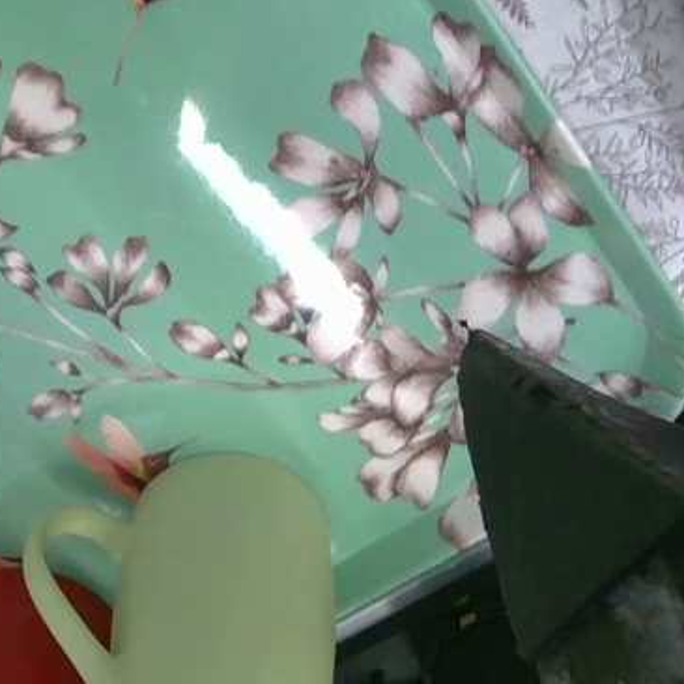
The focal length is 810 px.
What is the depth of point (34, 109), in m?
0.277
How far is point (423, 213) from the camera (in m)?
0.282
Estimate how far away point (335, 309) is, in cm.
29.6
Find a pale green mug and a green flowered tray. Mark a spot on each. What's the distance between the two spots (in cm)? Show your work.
Pale green mug: at (223, 542), depth ≈ 28.0 cm
Green flowered tray: at (223, 230), depth ≈ 28.8 cm
Offset in the image plane ≈ 10.9 cm
Depth offset = 28.8 − 28.0 = 0.8 cm
Straight-line distance = √(offset in the image plane² + depth offset²) = √(10.9² + 0.8²) = 10.9 cm
